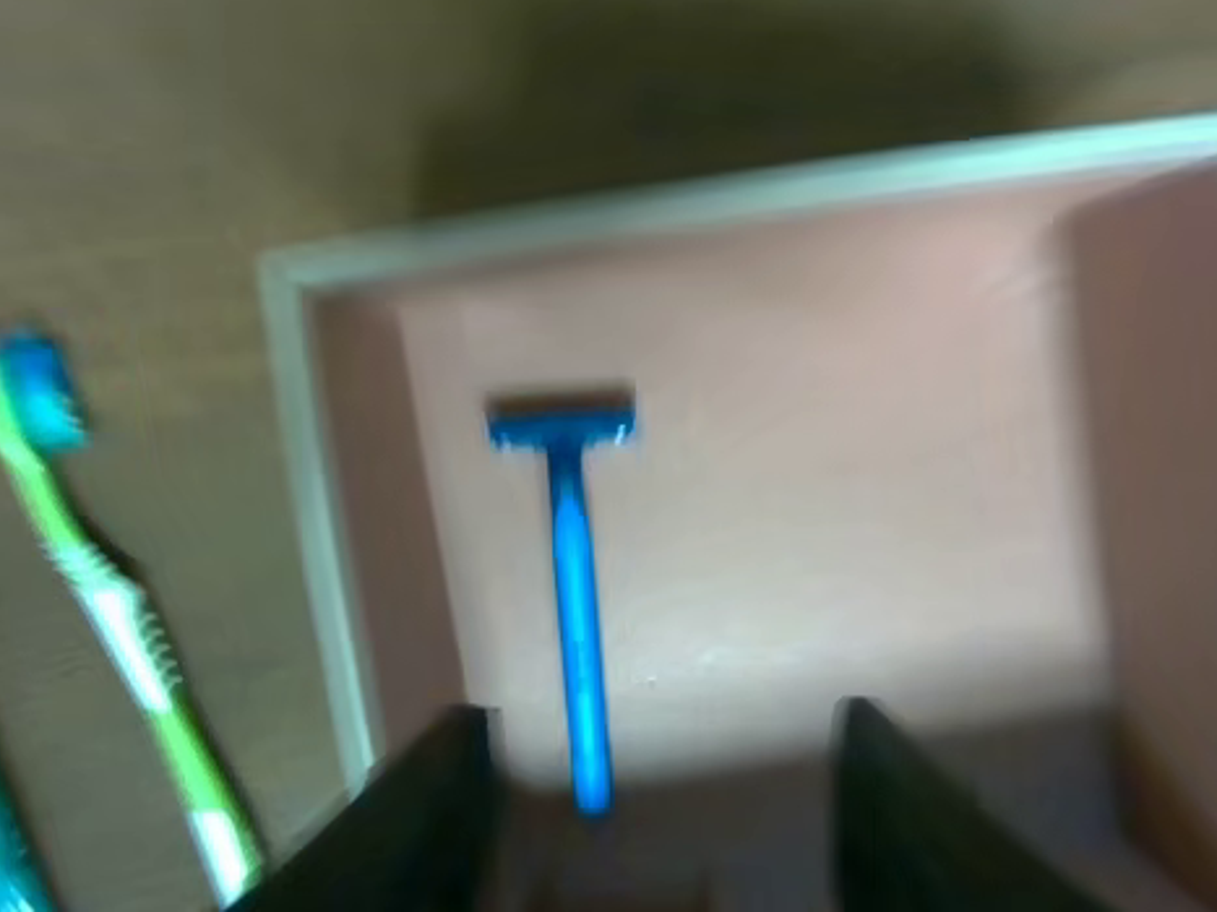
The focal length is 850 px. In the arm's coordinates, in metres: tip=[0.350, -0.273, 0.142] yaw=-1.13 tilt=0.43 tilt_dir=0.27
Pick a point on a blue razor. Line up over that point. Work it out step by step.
Blue razor: at (558, 426)
Spot straight below the gripper: (598, 545)
Offset right in the image ≈ -0.011 m
Offset up in the image ≈ 0.033 m
Image right, in the arm's axes = (cos(yaw), sin(yaw)) = (cos(-1.13), sin(-1.13)) = (0.427, -0.904)
Image up, in the arm's axes = (-sin(yaw), cos(yaw)) = (0.904, 0.427)
Move = offset right × image right + offset up × image up = -0.011 × (0.427, -0.904) + 0.033 × (0.904, 0.427) = (0.025, 0.024) m
New position = tip + move = (0.350, -0.273) + (0.025, 0.024) = (0.375, -0.249) m
Distance to move = √(0.025² + 0.024²) = 0.035 m
Lined up before moving (within 0.02 m)? 0.035 ≥ 0.02, so no
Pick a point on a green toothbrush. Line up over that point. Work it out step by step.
Green toothbrush: at (105, 590)
Spot straight below the gripper: (598, 545)
Offset right in the image ≈ -0.133 m
Offset up in the image ≈ -0.013 m
Image right, in the arm's axes = (cos(yaw), sin(yaw)) = (cos(-1.13), sin(-1.13)) = (0.427, -0.904)
Image up, in the arm's axes = (-sin(yaw), cos(yaw)) = (0.904, 0.427)
Move = offset right × image right + offset up × image up = -0.133 × (0.427, -0.904) + (-0.013) × (0.904, 0.427) = (-0.069, 0.115) m
New position = tip + move = (0.350, -0.273) + (-0.069, 0.115) = (0.281, -0.158) m
Distance to move = √((-0.069)² + 0.115²) = 0.134 m
Lined up before moving (within 0.02 m)? 0.134 ≥ 0.02, so no
